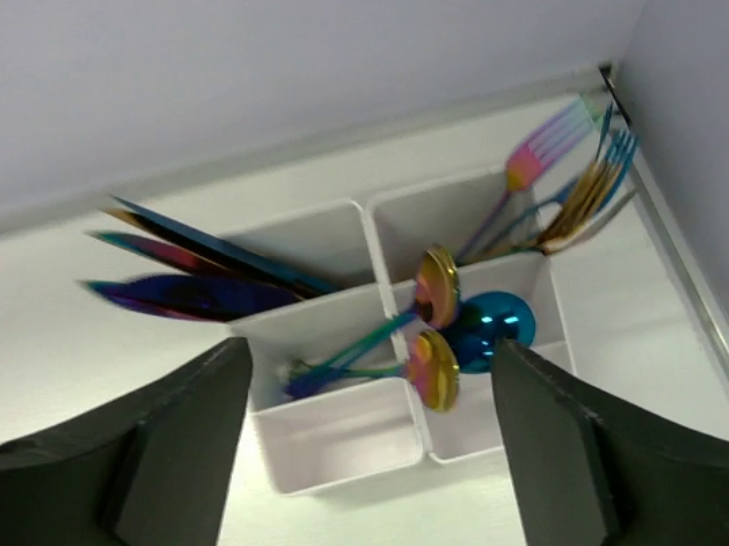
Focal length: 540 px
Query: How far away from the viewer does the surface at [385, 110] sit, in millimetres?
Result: 502 millimetres.
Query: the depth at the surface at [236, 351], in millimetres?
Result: 137 millimetres.
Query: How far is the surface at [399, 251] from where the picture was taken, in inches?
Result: 14.4 inches.
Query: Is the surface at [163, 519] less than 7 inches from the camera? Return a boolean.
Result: True
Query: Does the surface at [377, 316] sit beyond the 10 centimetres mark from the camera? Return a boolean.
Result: True
